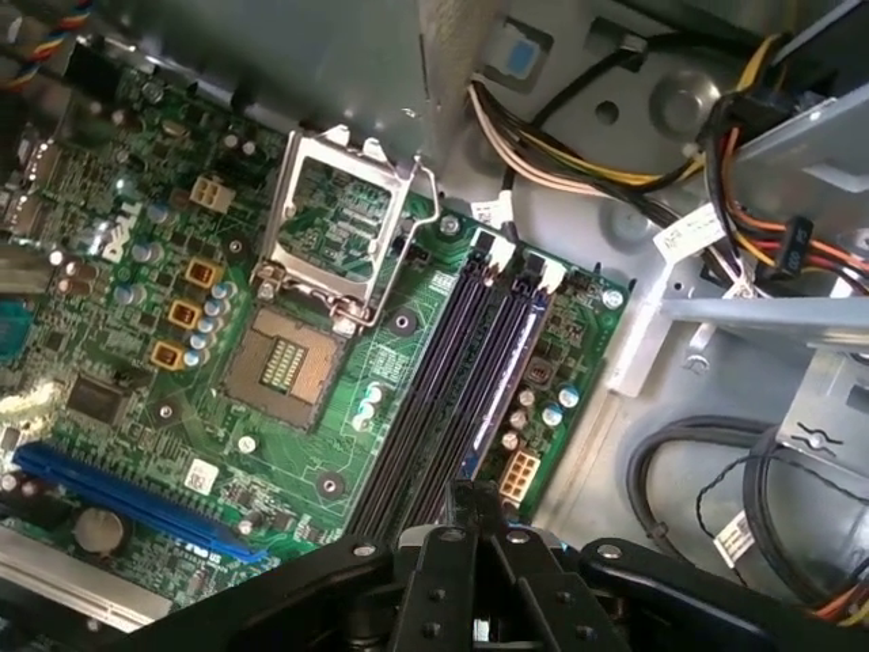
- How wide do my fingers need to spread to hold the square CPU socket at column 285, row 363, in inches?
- ~1.6 in
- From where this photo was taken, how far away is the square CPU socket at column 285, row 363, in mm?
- ~222 mm
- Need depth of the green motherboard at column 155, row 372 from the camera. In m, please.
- ~0.224 m
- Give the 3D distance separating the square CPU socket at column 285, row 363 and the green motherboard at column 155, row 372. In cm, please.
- ~5.6 cm
